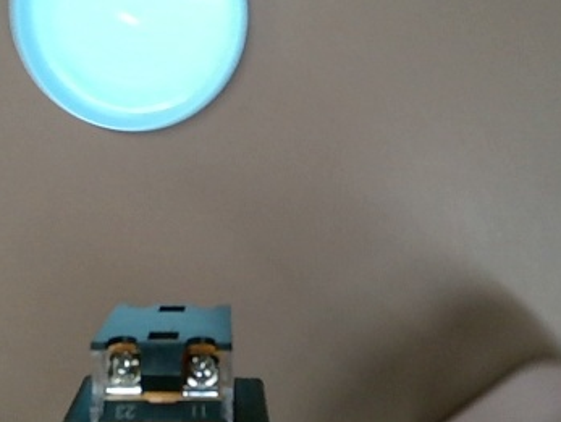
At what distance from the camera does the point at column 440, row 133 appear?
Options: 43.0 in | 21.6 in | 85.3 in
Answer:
21.6 in
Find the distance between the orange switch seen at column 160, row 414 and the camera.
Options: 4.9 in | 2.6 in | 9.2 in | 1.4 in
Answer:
4.9 in
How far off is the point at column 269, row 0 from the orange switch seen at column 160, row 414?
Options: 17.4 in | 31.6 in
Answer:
17.4 in
